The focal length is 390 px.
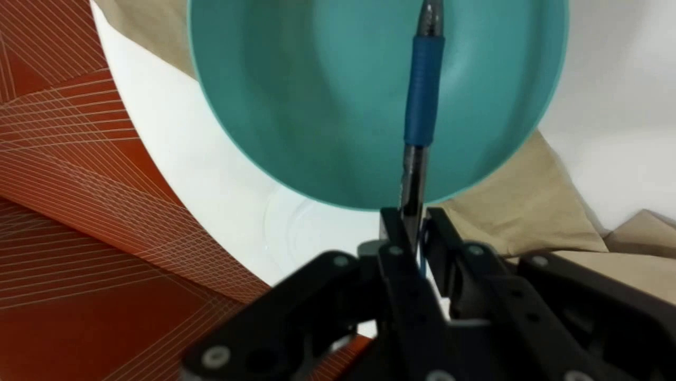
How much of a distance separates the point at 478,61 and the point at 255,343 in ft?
0.638

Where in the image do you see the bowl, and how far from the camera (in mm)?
(264,106), 227 mm

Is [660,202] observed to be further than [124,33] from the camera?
Yes

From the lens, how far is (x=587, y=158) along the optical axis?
0.853 ft

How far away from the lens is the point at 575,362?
0.241 ft

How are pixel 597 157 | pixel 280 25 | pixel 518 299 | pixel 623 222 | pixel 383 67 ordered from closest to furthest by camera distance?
pixel 518 299
pixel 280 25
pixel 383 67
pixel 597 157
pixel 623 222

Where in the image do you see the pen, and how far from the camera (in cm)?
(423, 89), 13.5 cm

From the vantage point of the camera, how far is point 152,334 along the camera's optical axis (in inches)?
32.28

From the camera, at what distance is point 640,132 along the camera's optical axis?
0.244m

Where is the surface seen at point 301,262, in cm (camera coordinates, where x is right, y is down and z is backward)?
(-3.8, 6.8, -37.2)

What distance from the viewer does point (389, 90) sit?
24.5 cm

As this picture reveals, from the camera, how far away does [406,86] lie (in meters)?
0.241

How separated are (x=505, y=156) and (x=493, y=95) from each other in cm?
3.9

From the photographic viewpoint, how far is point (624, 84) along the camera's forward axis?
22.8cm

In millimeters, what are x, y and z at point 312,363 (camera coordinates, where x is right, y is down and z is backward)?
(-8, 49, -110)

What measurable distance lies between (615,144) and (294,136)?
0.207 meters

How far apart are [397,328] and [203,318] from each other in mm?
894

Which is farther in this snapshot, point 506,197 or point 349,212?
point 349,212

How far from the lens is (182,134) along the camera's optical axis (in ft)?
1.004
